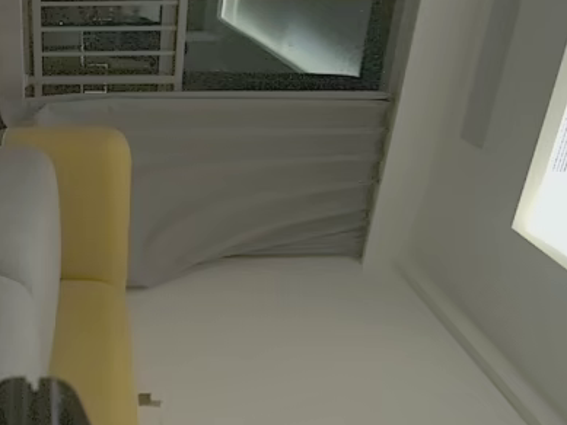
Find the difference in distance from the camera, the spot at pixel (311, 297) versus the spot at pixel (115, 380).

Roughly 1.64 m farther from the camera.

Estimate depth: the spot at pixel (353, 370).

Roughly 3.43 m.

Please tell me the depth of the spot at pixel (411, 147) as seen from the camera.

About 4.36 m from the camera.

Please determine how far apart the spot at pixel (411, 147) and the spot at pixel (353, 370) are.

Estimated: 1.45 m.

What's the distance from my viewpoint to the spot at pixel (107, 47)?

Approximately 4.01 m.

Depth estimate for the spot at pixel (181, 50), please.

4.13 m from the camera.

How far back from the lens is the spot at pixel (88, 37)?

Approximately 3.97 m.

